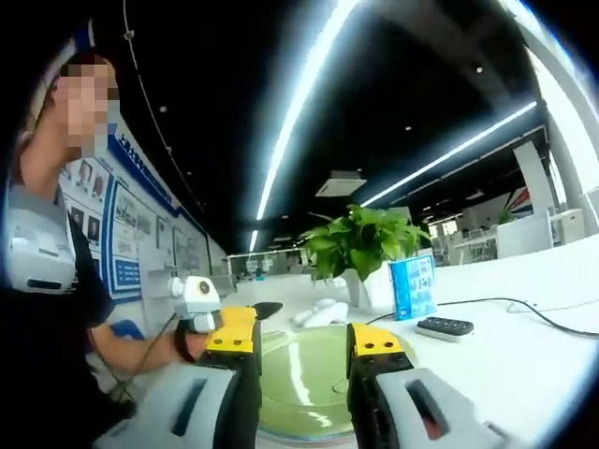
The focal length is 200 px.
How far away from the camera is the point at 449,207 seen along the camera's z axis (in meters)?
4.689

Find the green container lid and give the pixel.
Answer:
[309,383]

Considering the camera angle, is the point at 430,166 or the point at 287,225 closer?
the point at 430,166

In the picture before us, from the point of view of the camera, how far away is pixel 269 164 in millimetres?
3212

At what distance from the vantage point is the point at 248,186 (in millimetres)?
3829

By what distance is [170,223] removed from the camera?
2.968 m

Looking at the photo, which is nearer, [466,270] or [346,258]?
[346,258]

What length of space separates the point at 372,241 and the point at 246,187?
12.270 ft

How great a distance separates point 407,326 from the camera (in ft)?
1.082

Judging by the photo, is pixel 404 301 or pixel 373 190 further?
pixel 373 190

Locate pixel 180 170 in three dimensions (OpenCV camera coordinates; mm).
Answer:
(-2296, -1058, 2868)

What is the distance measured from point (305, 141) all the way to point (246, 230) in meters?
3.715

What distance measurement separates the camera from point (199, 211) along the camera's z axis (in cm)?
451.3

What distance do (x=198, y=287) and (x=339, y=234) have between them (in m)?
0.373

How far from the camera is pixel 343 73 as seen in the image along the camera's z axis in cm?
164.0

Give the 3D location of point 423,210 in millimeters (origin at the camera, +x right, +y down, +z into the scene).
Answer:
(3465, -611, 5291)

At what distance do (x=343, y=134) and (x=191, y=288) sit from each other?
9.722 feet

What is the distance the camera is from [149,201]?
2114 millimetres
